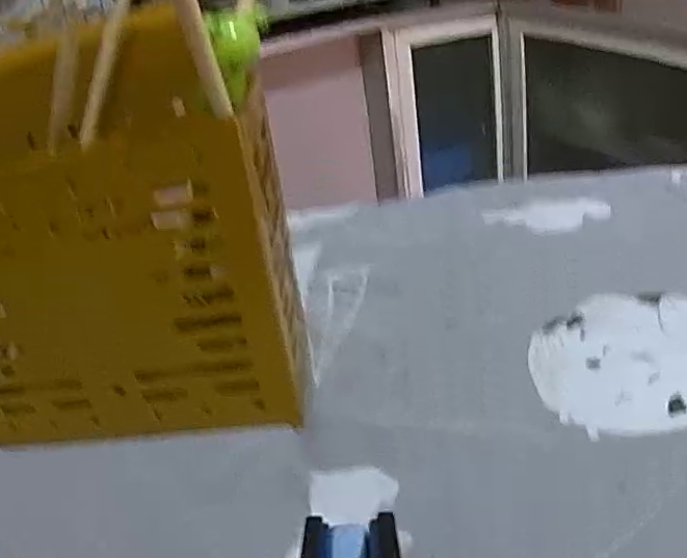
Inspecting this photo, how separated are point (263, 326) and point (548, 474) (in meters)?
0.118

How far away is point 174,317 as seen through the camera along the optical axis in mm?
234

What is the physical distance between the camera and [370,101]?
4.386 ft

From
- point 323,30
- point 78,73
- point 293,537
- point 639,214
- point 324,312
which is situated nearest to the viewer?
point 293,537

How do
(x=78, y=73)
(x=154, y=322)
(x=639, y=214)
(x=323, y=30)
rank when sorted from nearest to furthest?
(x=154, y=322)
(x=78, y=73)
(x=639, y=214)
(x=323, y=30)

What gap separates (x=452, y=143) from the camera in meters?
1.449

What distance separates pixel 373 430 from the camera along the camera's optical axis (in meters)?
0.245

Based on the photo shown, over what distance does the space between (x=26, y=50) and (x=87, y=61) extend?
0.108 ft

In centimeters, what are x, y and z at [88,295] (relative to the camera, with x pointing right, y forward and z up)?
(-9.5, 22.8, -0.4)

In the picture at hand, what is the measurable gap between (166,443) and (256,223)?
0.105 meters

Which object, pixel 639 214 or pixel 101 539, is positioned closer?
pixel 101 539

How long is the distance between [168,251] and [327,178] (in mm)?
1163

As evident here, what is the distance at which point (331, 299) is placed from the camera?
326 mm

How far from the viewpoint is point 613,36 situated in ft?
3.698

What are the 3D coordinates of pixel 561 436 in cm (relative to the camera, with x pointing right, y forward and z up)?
(8.3, 22.8, -5.8)

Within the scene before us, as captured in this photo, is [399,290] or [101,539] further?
[399,290]

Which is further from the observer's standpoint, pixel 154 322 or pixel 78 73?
pixel 78 73

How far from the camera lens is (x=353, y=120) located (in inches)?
52.90

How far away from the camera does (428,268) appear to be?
337 millimetres

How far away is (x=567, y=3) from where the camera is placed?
1253 mm

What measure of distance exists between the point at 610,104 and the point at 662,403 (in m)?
1.161

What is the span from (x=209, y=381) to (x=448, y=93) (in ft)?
4.114

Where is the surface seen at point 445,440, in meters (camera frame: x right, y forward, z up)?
(0.039, 0.236, -0.061)
